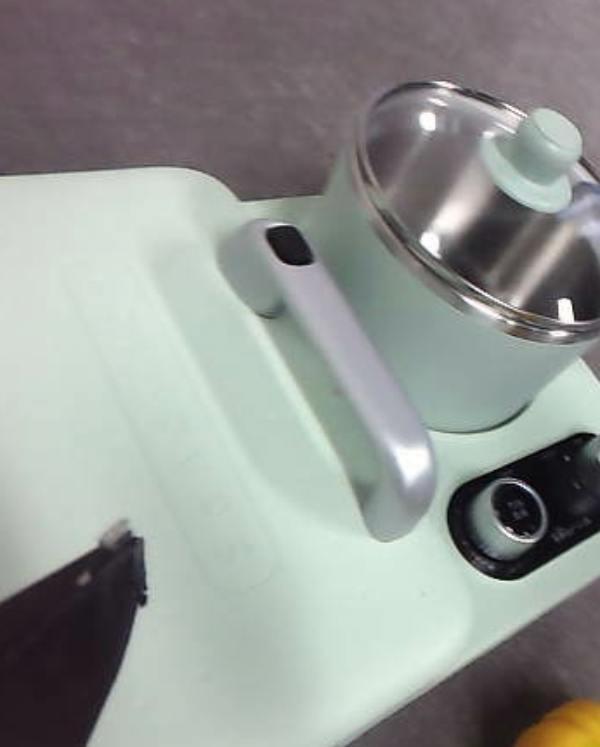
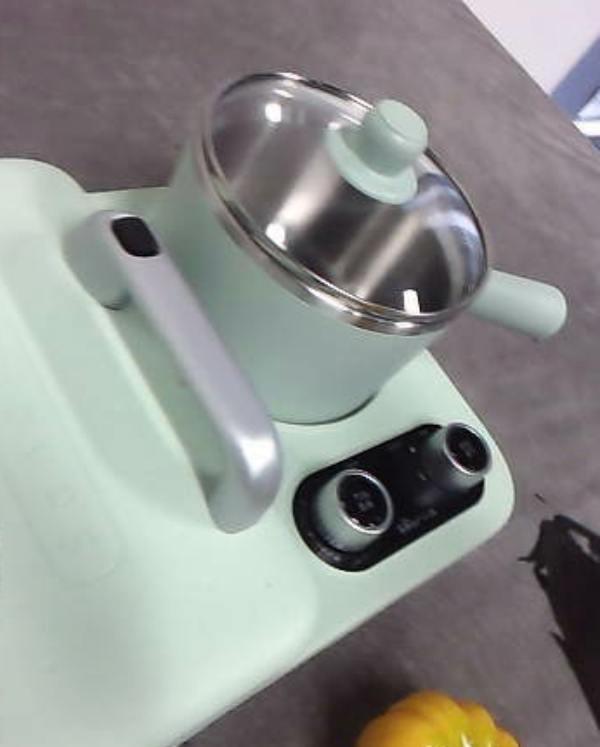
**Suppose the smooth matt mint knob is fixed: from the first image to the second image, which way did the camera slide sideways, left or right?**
right

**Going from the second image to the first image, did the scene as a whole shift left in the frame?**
no

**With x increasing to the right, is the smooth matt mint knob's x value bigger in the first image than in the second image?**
yes

